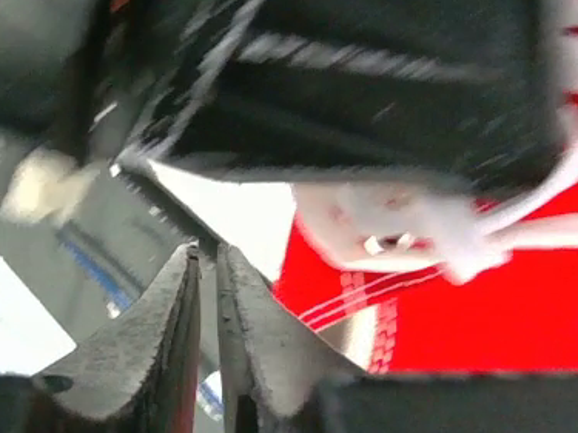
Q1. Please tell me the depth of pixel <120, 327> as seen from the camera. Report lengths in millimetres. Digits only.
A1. 95

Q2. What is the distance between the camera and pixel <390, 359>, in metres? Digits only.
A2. 0.172

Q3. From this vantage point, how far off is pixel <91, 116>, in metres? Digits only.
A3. 0.069

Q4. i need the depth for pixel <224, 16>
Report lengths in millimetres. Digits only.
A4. 69

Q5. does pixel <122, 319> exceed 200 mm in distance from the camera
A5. no

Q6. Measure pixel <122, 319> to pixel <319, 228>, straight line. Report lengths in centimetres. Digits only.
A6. 6.1

